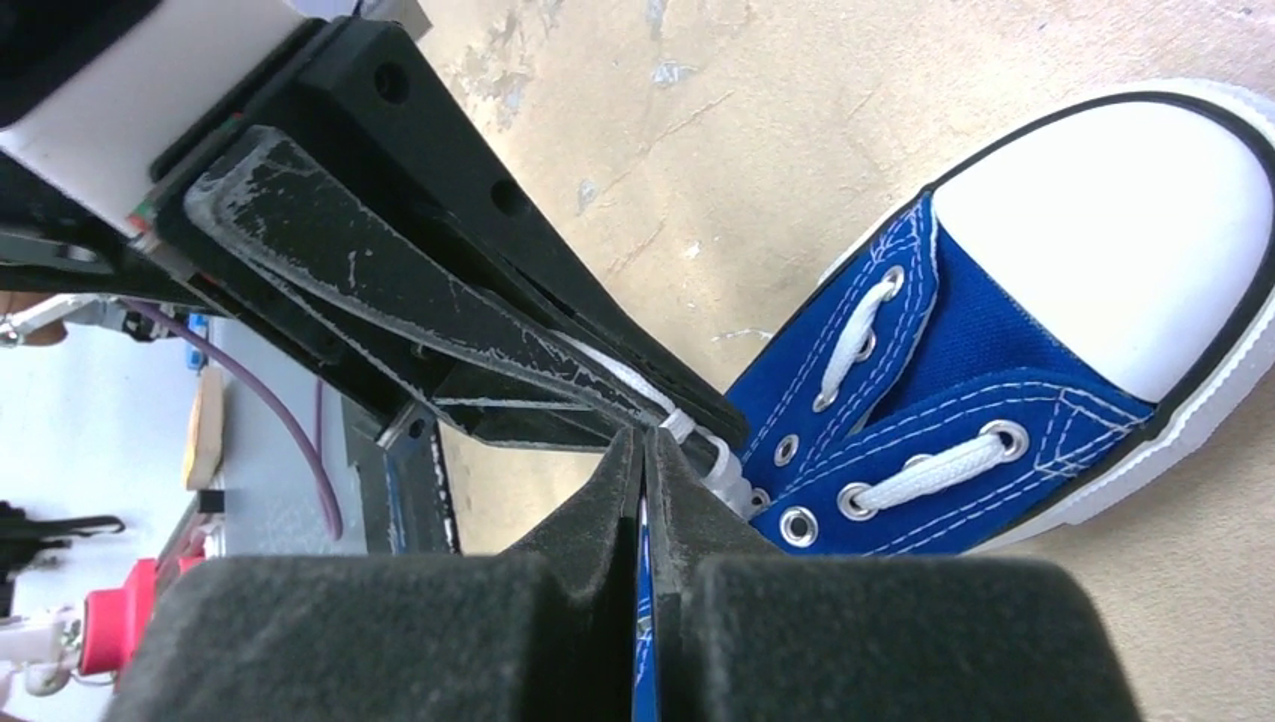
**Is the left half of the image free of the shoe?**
yes

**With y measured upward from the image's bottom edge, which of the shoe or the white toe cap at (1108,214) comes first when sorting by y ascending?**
the shoe

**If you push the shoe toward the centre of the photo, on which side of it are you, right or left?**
right

